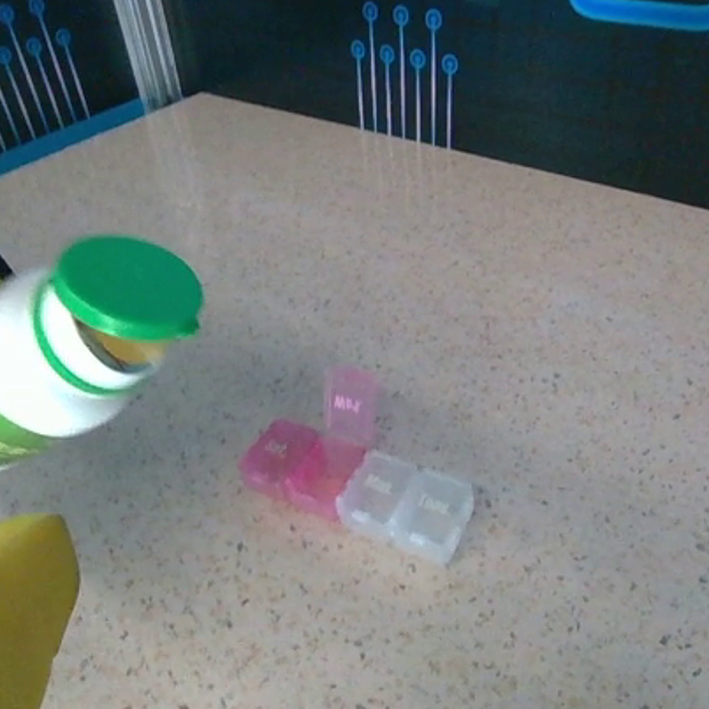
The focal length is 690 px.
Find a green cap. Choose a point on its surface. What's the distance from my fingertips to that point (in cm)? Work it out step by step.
Where the fingertips would meet: at (412, 549), depth ~ 9.3 cm
Green cap: at (127, 287), depth ~ 18.5 cm
Ahead = object depth - fingertip depth = 18.5 - 9.3 = 9.2 cm
Right of the fingertips ~ -7.5 cm
Down from the fingertips ~ -3.6 cm
Straight-line distance = sqrt(ahead**2 + right**2 + down**2) = sqrt(9.2**2 + (-7.5)**2 + (-3.6)**2) = 12.4 cm
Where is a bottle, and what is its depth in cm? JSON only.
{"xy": [53, 352], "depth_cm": 18.0}
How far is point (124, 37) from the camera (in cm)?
85.3
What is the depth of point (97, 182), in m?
0.678
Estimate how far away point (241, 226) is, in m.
0.591
